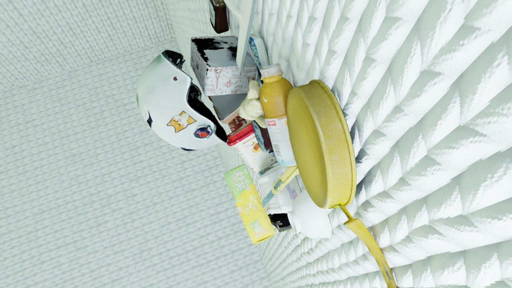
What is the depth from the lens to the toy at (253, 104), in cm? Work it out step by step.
Edges: (255, 80), (262, 127)
Actual size parallel to the image plane ~ 10.1 cm
Apparent size = sqrt((262 - 255)**2 + (127 - 80)**2) = 48 px
Focal length ~ 370 px
Depth = focal length * actual size / apparent size = 370 * 10.1 / 48 = 77.9 cm
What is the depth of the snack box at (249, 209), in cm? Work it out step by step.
Edges: (233, 168), (265, 240)
Actual size parallel to the image plane ~ 22.3 cm
Apparent size = sqrt((265 - 233)**2 + (240 - 168)**2) = 79 px
Depth = focal length * actual size / apparent size = 370 * 22.3 / 79 = 104.4 cm
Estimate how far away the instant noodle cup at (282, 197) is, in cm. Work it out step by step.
Edges: (278, 164), (278, 213)
Actual size parallel to the image plane ~ 12.8 cm
Apparent size = 213 - 164 = 49 px
Depth = focal length * actual size / apparent size = 370 * 12.8 / 49 = 96.7 cm
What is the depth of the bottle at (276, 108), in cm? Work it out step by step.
Edges: (277, 63), (282, 166)
Actual size parallel to the image plane ~ 19.0 cm
Apparent size = sqrt((282 - 277)**2 + (166 - 63)**2) = 103 px
Depth = focal length * actual size / apparent size = 370 * 19.0 / 103 = 68.3 cm
